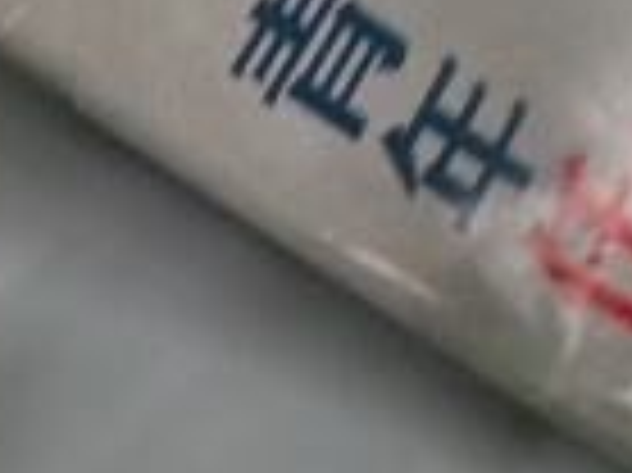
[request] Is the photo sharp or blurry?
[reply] Somewhat blurry
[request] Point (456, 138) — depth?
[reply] The camera is 4.3in from point (456, 138).
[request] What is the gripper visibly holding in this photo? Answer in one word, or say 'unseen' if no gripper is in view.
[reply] Unseen
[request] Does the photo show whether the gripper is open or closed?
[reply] No, no gripper is visible
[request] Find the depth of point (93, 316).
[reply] I'd say 4.8in.
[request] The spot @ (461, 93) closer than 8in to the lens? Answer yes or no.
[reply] yes
